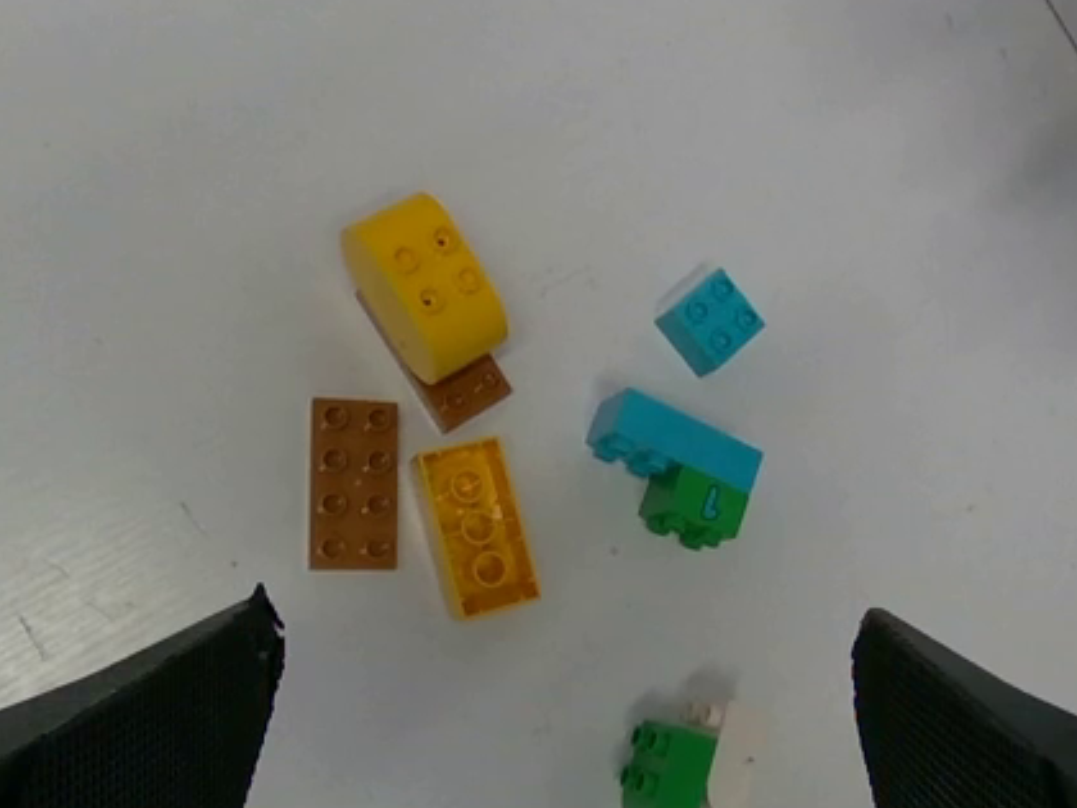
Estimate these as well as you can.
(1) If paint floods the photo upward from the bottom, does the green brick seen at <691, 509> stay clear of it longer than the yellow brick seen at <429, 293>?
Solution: no
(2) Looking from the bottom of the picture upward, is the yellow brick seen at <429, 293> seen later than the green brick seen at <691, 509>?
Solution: yes
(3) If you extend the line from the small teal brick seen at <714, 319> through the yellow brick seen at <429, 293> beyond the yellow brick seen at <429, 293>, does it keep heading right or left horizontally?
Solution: left
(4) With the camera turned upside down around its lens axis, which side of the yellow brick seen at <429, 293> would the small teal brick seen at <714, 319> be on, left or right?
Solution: left
